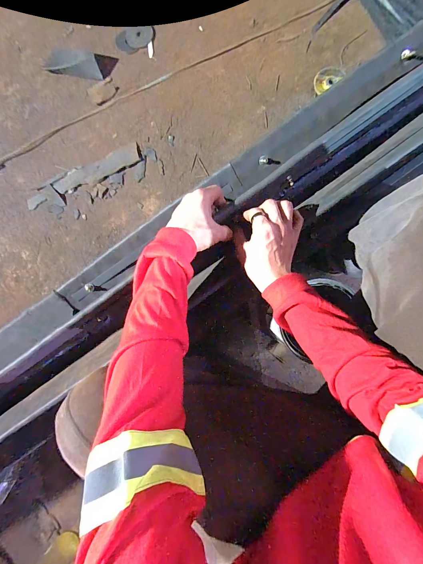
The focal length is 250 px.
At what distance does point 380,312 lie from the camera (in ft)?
1.084

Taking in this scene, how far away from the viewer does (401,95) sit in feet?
1.275

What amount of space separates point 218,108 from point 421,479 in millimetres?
876

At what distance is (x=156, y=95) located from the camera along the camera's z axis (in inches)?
30.01

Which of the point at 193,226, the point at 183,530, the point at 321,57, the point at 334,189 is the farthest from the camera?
the point at 321,57

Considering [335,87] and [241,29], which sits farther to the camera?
[241,29]

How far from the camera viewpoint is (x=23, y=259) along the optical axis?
0.777 m

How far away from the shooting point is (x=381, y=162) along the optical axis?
0.385 m

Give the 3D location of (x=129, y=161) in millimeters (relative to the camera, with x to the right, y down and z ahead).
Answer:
(-245, -358, 758)

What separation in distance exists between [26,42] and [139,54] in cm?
37.5

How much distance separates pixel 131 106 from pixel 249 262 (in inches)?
27.96

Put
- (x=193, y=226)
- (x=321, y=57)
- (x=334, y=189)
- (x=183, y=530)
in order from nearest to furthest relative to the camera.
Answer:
(x=183, y=530) < (x=193, y=226) < (x=334, y=189) < (x=321, y=57)

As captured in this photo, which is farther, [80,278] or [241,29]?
[241,29]

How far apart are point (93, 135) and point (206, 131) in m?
0.347

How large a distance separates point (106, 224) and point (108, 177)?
14.3 centimetres

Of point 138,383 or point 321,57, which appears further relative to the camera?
point 321,57

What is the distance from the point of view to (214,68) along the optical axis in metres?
0.756

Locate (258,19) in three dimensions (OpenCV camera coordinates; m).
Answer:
(0.136, -0.768, 0.743)

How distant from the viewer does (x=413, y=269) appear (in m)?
0.267

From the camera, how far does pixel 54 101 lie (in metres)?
0.798

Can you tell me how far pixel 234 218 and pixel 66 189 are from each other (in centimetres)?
64.3

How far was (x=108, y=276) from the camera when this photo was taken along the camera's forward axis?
1.500 feet

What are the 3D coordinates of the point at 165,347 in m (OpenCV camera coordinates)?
(-0.050, 0.071, 0.277)
